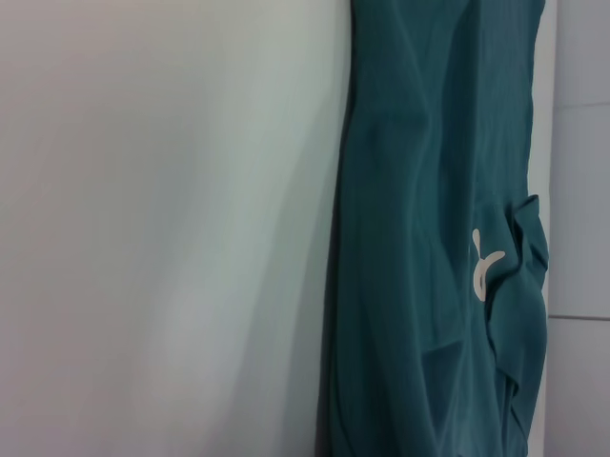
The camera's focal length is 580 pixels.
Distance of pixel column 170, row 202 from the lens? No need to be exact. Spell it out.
One hundred thirty-eight millimetres.
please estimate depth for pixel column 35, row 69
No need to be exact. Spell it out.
One hundred seven millimetres.
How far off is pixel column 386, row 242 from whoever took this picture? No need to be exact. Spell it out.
Two hundred eleven millimetres.
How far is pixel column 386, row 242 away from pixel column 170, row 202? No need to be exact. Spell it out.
Ninety-seven millimetres.
